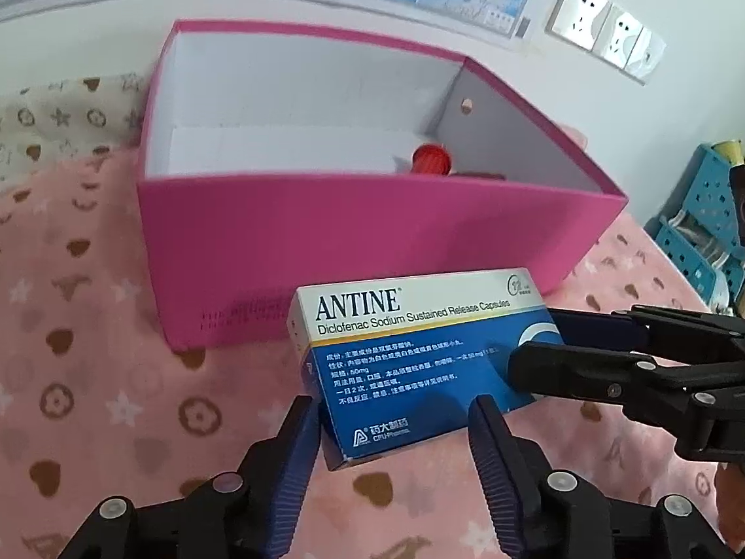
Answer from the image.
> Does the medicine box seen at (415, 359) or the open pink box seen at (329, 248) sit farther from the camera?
the open pink box
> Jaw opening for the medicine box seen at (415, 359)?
5.6 centimetres
